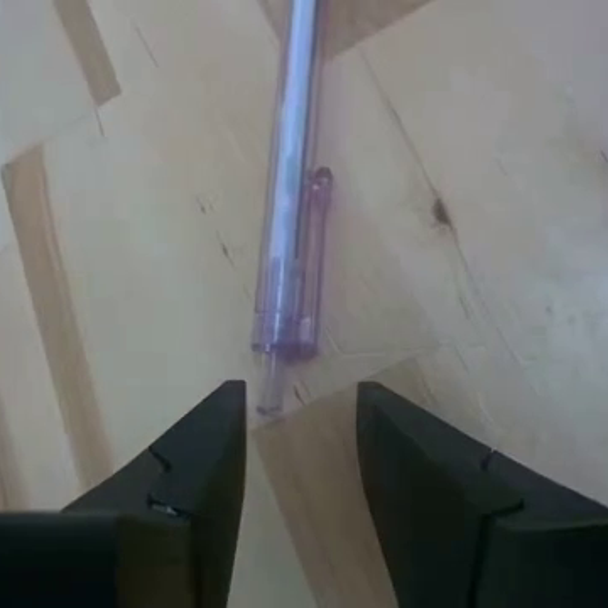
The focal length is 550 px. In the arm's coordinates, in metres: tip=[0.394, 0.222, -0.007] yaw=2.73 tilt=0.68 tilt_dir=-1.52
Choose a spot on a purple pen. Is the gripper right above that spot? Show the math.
Purple pen: pixel (299, 183)
Spot straight below the gripper: (309, 401)
Offset right in the image ≈ -0.002 m
Offset up in the image ≈ 0.048 m
Image right, in the arm's axes = (cos(yaw), sin(yaw)) = (cos(2.73), sin(2.73)) = (-0.916, 0.400)
Image up, in the arm's axes = (-sin(yaw), cos(yaw)) = (-0.400, -0.916)
Move = offset right × image right + offset up × image up = -0.002 × (-0.916, 0.400) + 0.048 × (-0.400, -0.916) = (-0.017, -0.045) m
Goal = tip + move = (0.394, 0.222) + (-0.017, -0.045) = (0.377, 0.177) m
Length of the move = √((-0.017)² + (-0.045)²) = 0.048 m
Lined up (within 0.02 m)? 0.048 ≥ 0.02, so no
